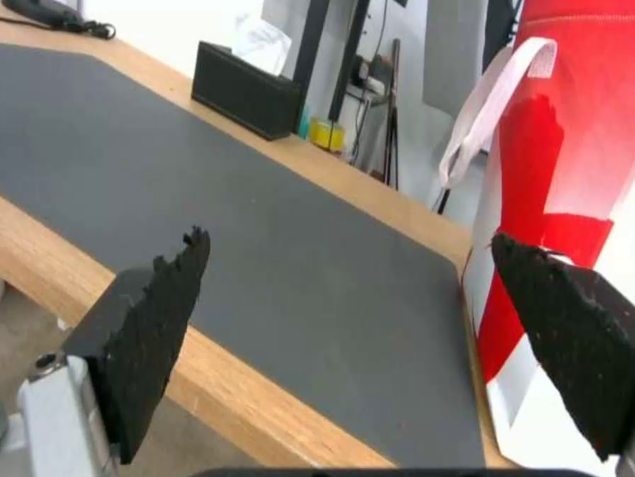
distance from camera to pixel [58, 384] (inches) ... 2.7
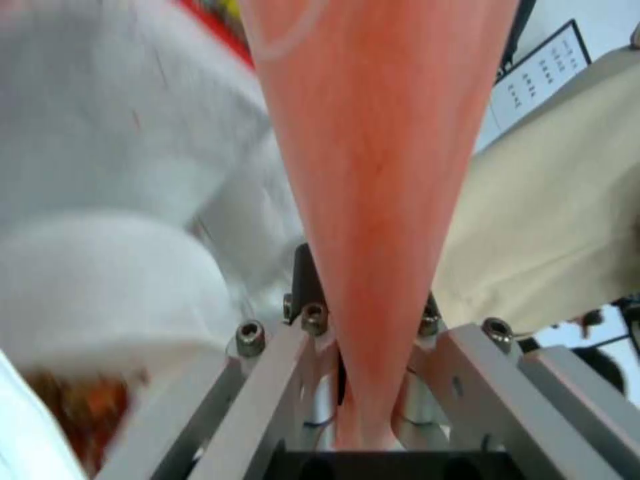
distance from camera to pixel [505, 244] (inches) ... 25.4
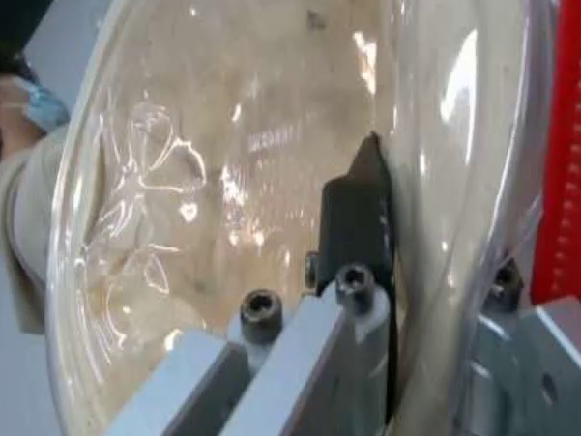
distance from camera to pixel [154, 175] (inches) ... 8.0
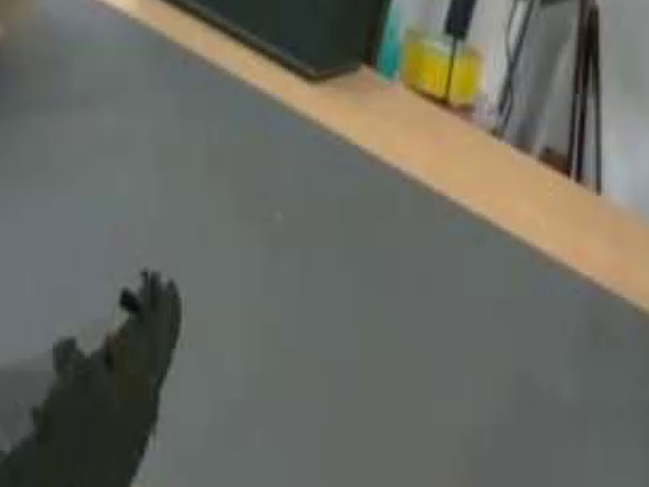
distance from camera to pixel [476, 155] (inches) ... 29.0
